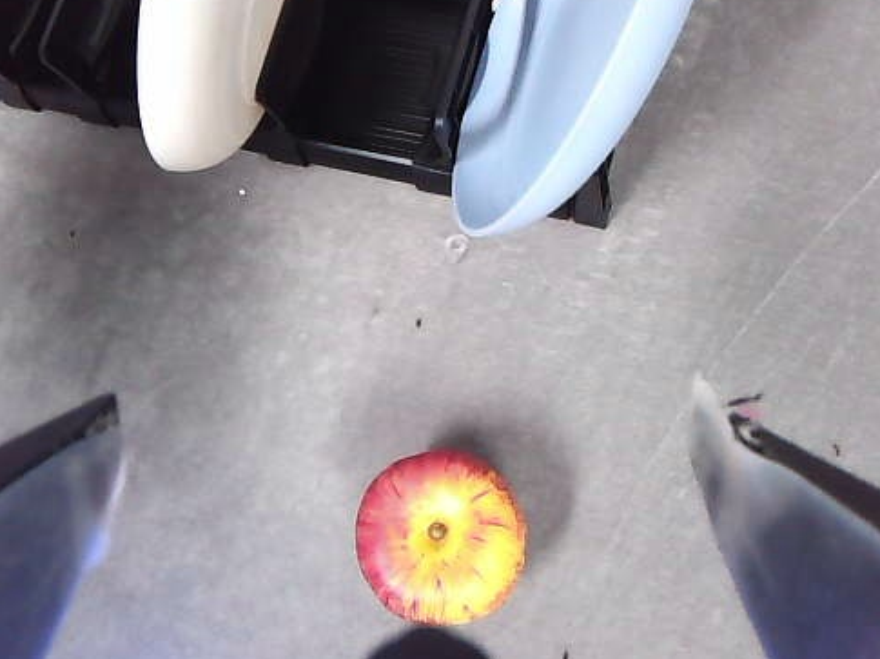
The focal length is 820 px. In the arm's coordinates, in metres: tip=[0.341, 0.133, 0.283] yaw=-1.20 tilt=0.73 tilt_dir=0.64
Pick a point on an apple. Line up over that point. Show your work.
Apple: at (440, 538)
Going straight down, the gripper lands at: (540, 497)
Offset right in the image ≈ -0.036 m
Offset up in the image ≈ -0.019 m
Image right, in the arm's axes = (cos(yaw), sin(yaw)) = (cos(-1.20), sin(-1.20)) = (0.362, -0.932)
Image up, in the arm's axes = (-sin(yaw), cos(yaw)) = (0.932, 0.362)
Move = offset right * image right + offset up * image up = -0.036 * (0.362, -0.932) + (-0.019) * (0.932, 0.362) = (-0.031, 0.027) m
Target = tip + move = (0.341, 0.133) + (-0.031, 0.027) = (0.310, 0.160) m
Length of the move = sqrt((-0.031)^2 + 0.027^2) = 0.041 m
Lined up before moving (within 0.02 m)? 0.041 >= 0.02, so no
